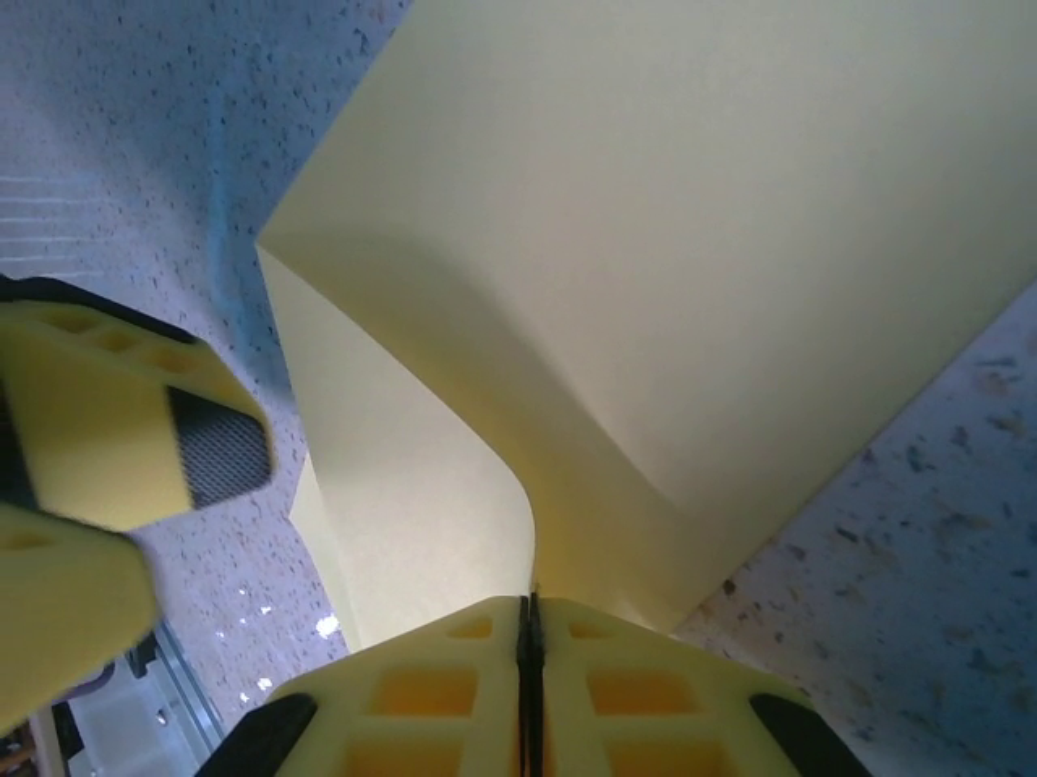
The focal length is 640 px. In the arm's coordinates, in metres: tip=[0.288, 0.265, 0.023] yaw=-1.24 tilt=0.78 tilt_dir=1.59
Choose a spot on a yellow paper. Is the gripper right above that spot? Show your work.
Yellow paper: at (674, 242)
Going straight down, the gripper lands at: (593, 589)
Error right in the picture ≈ 0.013 m
Error up in the picture ≈ 0.055 m
Picture right, in the arm's axes = (cos(yaw), sin(yaw)) = (cos(-1.24), sin(-1.24)) = (0.325, -0.946)
Picture up, in the arm's axes = (-sin(yaw), cos(yaw)) = (0.946, 0.325)
Move = error right × picture right + error up × picture up = 0.013 × (0.325, -0.946) + 0.055 × (0.946, 0.325) = (0.056, 0.006) m
Goal = tip + move = (0.288, 0.265) + (0.056, 0.006) = (0.344, 0.271) m
Distance to move = √(0.056² + 0.006²) = 0.056 m
Lined up (within 0.02 m)? 0.056 ≥ 0.02, so no
